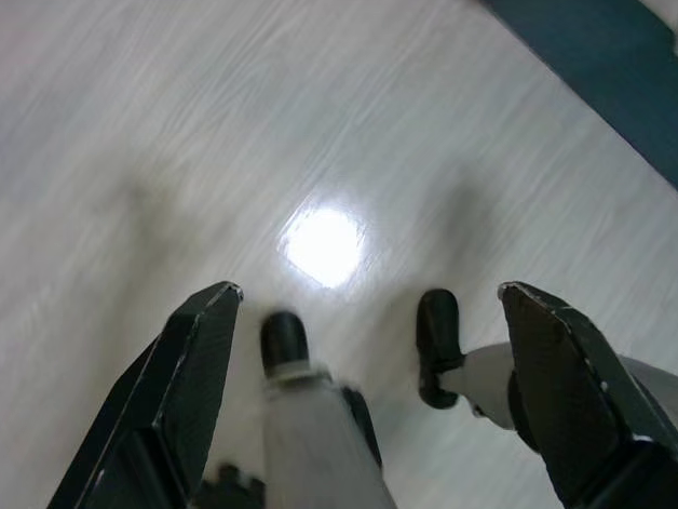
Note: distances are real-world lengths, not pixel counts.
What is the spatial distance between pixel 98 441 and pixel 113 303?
0.613 metres

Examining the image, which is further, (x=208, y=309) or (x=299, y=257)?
(x=299, y=257)

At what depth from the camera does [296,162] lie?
64.2cm

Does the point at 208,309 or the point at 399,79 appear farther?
the point at 399,79

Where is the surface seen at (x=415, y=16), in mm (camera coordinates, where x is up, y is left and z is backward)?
(360, -115, -660)

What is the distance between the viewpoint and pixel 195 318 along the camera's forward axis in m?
0.083

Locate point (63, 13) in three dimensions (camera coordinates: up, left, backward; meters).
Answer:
(0.330, 0.378, -0.604)

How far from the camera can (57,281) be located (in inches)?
23.62

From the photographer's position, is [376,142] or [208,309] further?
[376,142]

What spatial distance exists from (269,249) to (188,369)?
1.876 feet

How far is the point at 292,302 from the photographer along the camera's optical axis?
65.3cm

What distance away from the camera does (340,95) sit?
2.122 ft

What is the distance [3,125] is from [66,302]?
250 millimetres

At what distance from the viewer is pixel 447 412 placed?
69.2 cm

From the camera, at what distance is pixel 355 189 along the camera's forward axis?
0.657 metres

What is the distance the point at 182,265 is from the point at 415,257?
13.42 inches

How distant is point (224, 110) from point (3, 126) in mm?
291

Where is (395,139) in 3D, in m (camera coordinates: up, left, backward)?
(0.173, -0.086, -0.662)

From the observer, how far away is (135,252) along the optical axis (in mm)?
613

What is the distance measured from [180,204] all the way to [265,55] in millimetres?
245

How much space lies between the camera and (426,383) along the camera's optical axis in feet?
2.106
